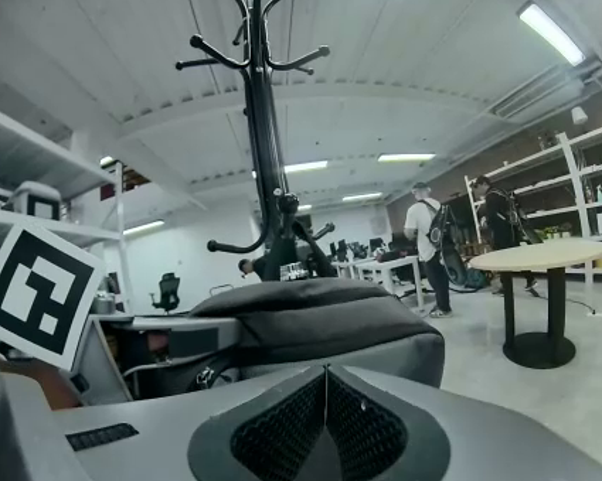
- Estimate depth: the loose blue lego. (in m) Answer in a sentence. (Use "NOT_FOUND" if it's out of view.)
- NOT_FOUND
- Locate the coat rack with one point. (Use "NOT_FOUND" if it's out of view.)
- [265, 129]
- Find the distance between point [349, 190] and the camera. (in m) Answer in a sentence.
- It's roughly 4.80 m from the lens.
- please estimate depth for point [133, 225]
(in m) Tell me briefly.
- 4.26 m, roughly.
